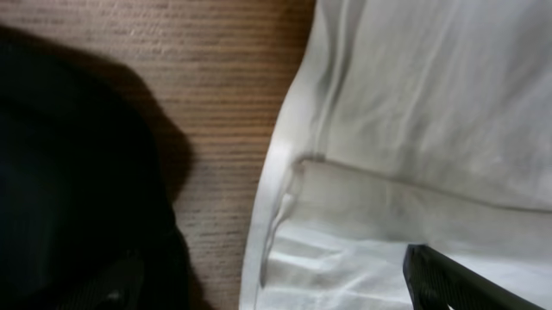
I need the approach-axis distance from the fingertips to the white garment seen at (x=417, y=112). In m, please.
0.015
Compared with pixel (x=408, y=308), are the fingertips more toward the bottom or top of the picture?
top
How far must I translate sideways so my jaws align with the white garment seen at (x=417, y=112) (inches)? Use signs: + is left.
-1.8
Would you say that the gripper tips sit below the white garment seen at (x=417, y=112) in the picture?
yes
